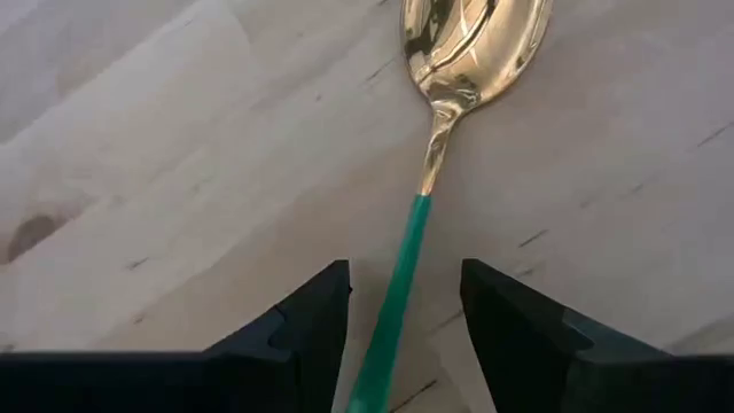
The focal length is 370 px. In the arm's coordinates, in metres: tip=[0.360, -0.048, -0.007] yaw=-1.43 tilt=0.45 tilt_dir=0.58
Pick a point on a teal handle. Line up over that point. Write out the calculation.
Teal handle: pixel (404, 258)
Where the gripper would land: (404, 273)
Offset right in the image ~ 0.001 m
Offset up in the image ~ 0.004 m
Image right, in the arm's axes = (cos(yaw), sin(yaw)) = (cos(-1.43), sin(-1.43)) = (0.140, -0.990)
Image up, in the arm's axes = (-sin(yaw), cos(yaw)) = (0.990, 0.140)
Move = offset right * image right + offset up * image up = 0.001 * (0.140, -0.990) + 0.004 * (0.990, 0.140) = (0.004, 0.000) m
Goal = tip + move = (0.360, -0.048) + (0.004, 0.000) = (0.364, -0.048) m
Length of the move = sqrt(0.004**2 + 0.000**2) = 0.004 m
Lined up before the move (within 0.02 m)? 0.004 < 0.02, so yes
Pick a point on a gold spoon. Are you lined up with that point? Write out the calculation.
Gold spoon: pixel (466, 57)
Where the gripper would land: (404, 273)
Offset right in the image ~ 0.019 m
Offset up in the image ~ 0.064 m
Image right, in the arm's axes = (cos(yaw), sin(yaw)) = (cos(-1.43), sin(-1.43)) = (0.140, -0.990)
Image up, in the arm's axes = (-sin(yaw), cos(yaw)) = (0.990, 0.140)
Move = offset right * image right + offset up * image up = 0.019 * (0.140, -0.990) + 0.064 * (0.990, 0.140) = (0.066, -0.010) m
Goal = tip + move = (0.360, -0.048) + (0.066, -0.010) = (0.426, -0.058) m
Length of the move = sqrt(0.066**2 + (-0.010)**2) = 0.067 m
Lined up (within 0.02 m)? 0.067 >= 0.02, so no
